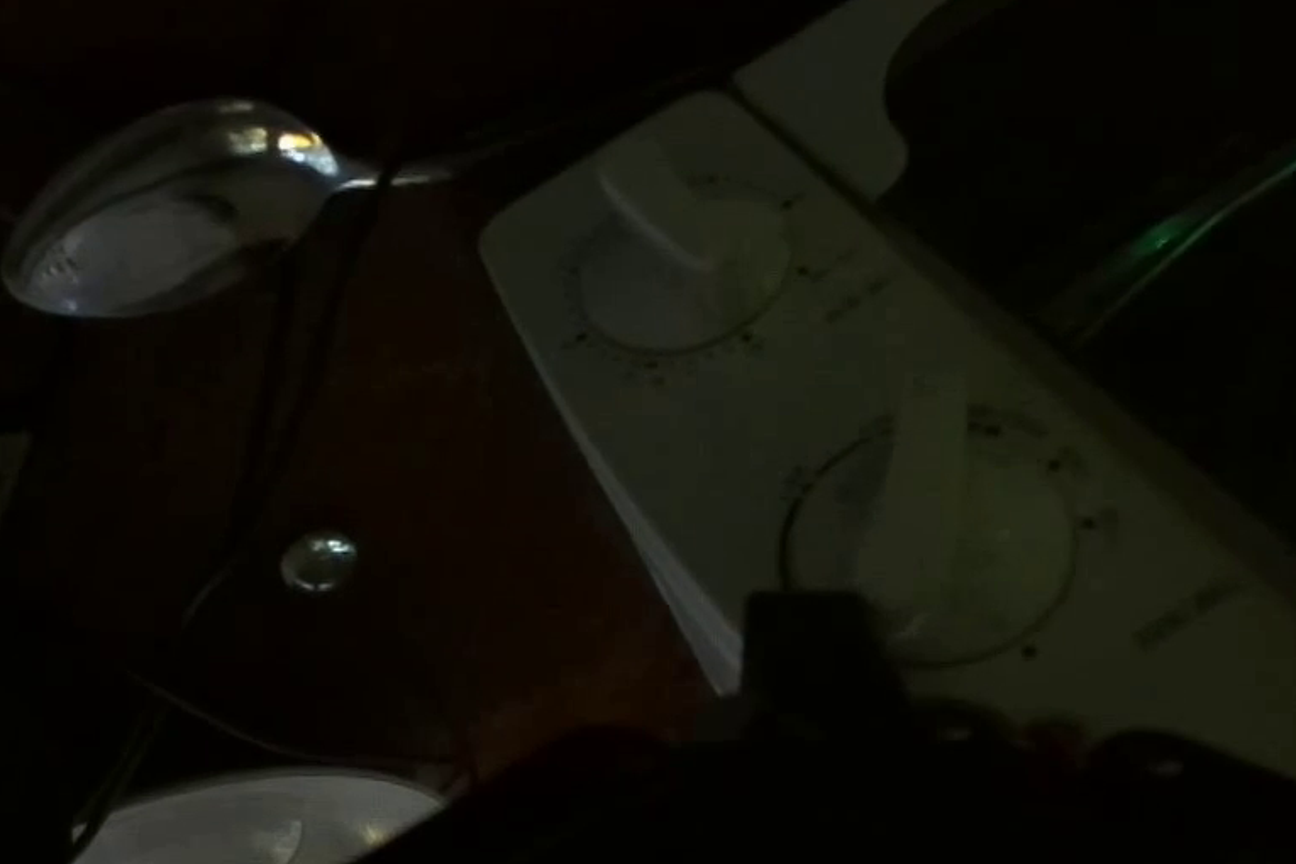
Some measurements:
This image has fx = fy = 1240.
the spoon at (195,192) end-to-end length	6.1 centimeters
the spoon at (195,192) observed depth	22.1 centimeters
